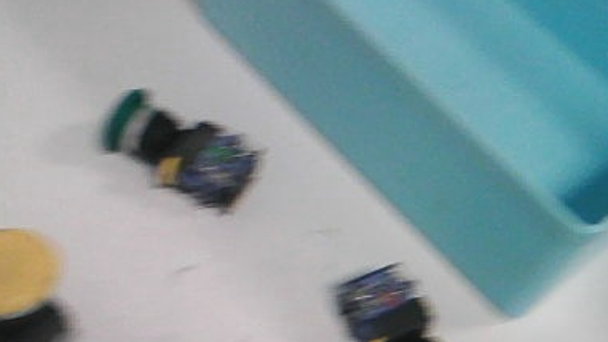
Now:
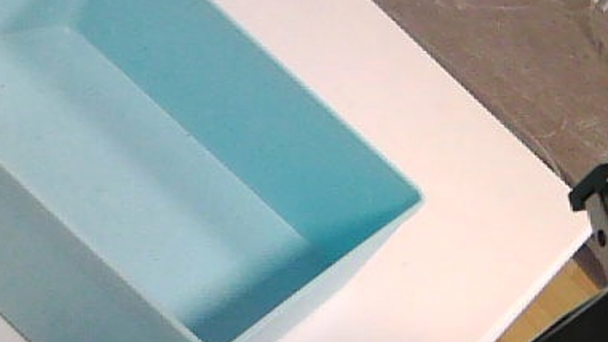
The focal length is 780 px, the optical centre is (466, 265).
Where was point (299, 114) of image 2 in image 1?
out of view
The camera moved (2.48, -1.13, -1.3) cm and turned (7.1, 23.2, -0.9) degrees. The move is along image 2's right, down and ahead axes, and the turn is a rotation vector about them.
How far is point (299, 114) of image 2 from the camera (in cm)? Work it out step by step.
Match in image 1: out of view, so can't triangulate
Estimated depth ≈ 57.1 cm
